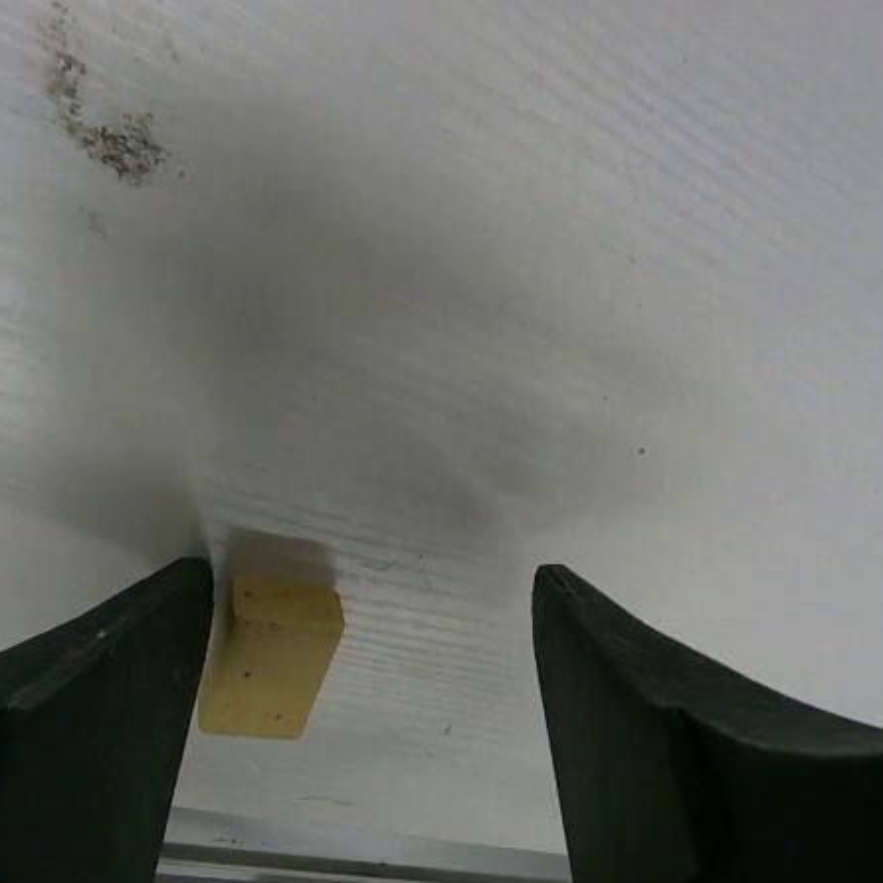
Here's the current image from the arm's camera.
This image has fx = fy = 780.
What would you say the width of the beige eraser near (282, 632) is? 2.1 cm
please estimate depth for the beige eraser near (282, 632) 14.6 cm
